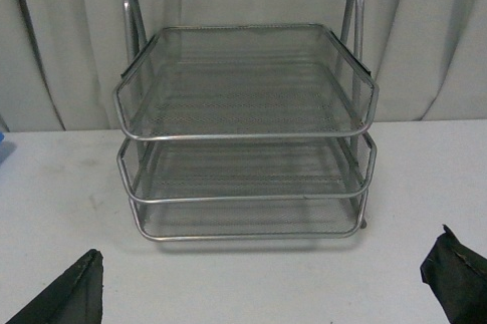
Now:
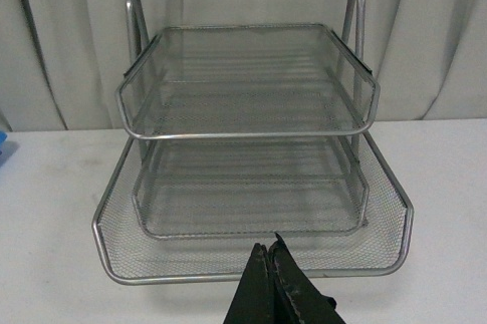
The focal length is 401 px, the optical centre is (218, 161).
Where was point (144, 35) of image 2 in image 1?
[142, 35]
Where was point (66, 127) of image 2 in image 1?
[64, 128]
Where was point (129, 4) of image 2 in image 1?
[126, 4]
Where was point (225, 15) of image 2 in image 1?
[223, 16]
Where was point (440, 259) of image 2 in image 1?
hidden
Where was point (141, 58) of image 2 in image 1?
[138, 59]
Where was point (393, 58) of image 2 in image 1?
[391, 59]
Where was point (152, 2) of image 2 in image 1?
[150, 2]
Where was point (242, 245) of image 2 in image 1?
[240, 247]
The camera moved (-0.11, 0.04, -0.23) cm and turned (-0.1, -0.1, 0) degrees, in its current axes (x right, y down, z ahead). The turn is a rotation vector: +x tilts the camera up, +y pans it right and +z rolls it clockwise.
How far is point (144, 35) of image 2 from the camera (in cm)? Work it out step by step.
Same point in image 1: (142, 35)
Lens distortion: small
Corrected for the turn = (142, 35) rotated by (0.1, 0.1, 0) degrees = (143, 34)
Shift in x = 143 − 144 = -1 px, too small to triangulate
Depth by eye ≈ 55.7 cm
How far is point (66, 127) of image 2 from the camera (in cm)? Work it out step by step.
Same point in image 1: (64, 128)
Lens distortion: small
Corrected for the turn = (64, 128) rotated by (0.1, 0.1, 0) degrees = (65, 127)
Shift in x = 65 − 66 = -1 px, too small to triangulate
Depth by eye ≈ 74.2 cm
